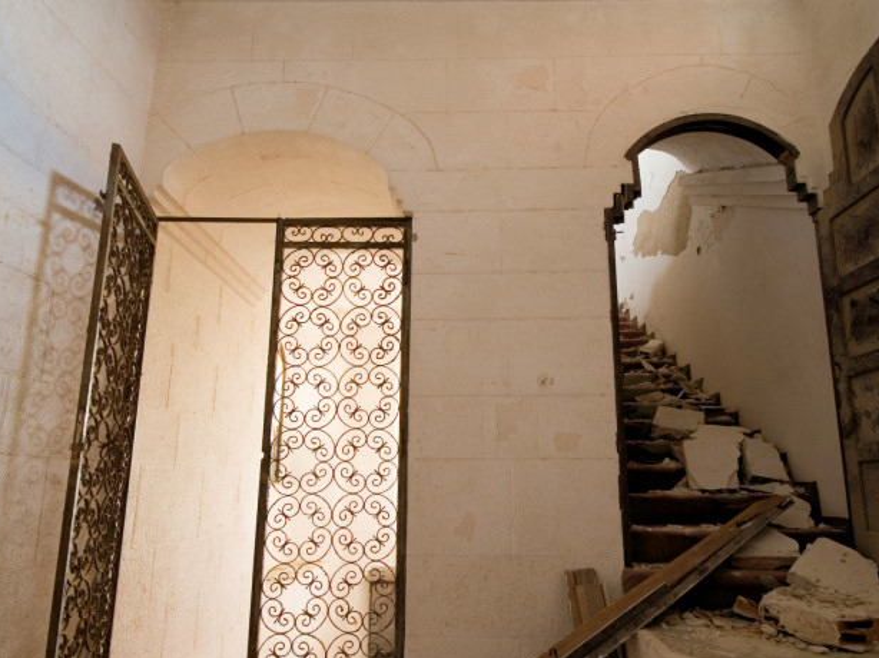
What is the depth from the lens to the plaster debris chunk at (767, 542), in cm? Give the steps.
Edge pixels: (737, 553), (799, 554)
Actual size parallel to the image plane ≈ 31.5 cm
Size in pixels = sqrt((799 - 737)^2 + (554 - 553)^2) = 62 px
Focal length ≈ 560 px
Depth = focal length * actual size / size in pixels = 560 * 31.5 / 62 = 284.5 cm
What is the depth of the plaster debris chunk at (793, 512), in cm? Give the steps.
Edge pixels: (773, 521), (815, 521)
Actual size parallel to the image plane ≈ 23.8 cm
Size in pixels = 815 - 773 = 42 px
Depth = focal length * actual size / size in pixels = 560 * 23.8 / 42 = 317.3 cm
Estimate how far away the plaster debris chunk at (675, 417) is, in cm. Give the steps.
Edge pixels: (653, 416), (704, 422)
Actual size parallel to the image plane ≈ 39.5 cm
Size in pixels = sqrt((704 - 653)^2 + (422 - 416)^2) = 51 px
Depth = focal length * actual size / size in pixels = 560 * 39.5 / 51 = 433.7 cm
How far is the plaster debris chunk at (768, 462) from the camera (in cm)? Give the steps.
Edge pixels: (742, 465), (786, 465)
Actual size parallel to the image plane ≈ 28.8 cm
Size in pixels = 786 - 742 = 44 px
Depth = focal length * actual size / size in pixels = 560 * 28.8 / 44 = 366.5 cm
